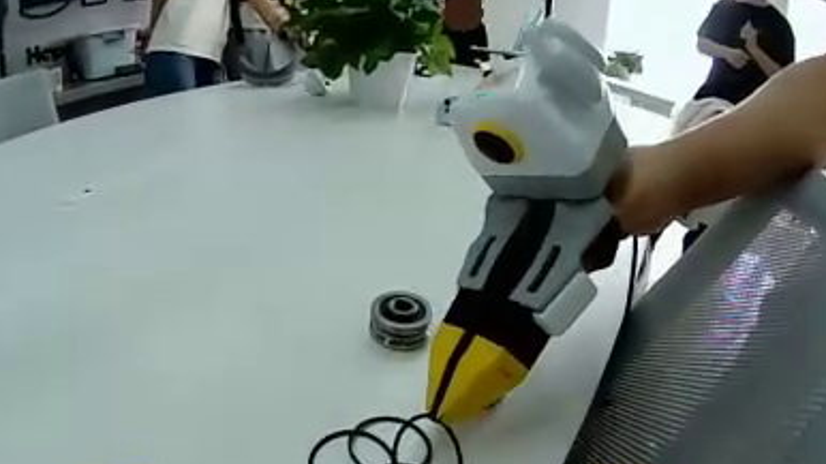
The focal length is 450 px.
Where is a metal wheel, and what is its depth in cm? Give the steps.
Location: (403, 319)
Edges: (400, 291), (400, 349)
Size in pixels = 349 − 291 = 58 px
Real size ≈ 4.0 cm
Depth = focal length × real size ÷ size in pixels = 450 × 4.0 ÷ 58 = 31.0 cm
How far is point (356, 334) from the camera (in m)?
0.302
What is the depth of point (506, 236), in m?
0.237
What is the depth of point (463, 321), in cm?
22.7
